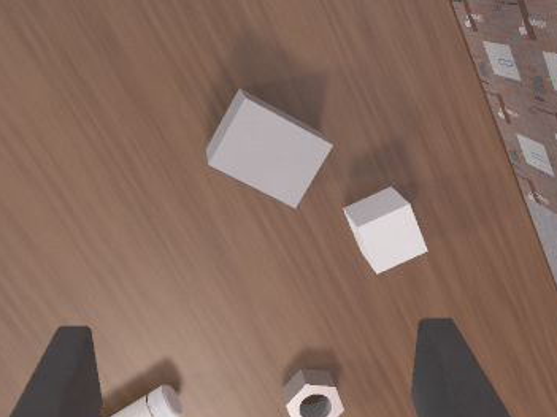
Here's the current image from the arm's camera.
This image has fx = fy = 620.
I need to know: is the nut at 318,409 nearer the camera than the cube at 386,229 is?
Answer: nope
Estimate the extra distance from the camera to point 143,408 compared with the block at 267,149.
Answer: 1.8 in
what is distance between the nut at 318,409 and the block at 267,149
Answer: 5.8 in
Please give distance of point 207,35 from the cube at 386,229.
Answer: 4.4 in
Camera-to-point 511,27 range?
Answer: 32.4 in
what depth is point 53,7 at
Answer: 9.5 in
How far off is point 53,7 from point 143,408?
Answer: 7.3 in
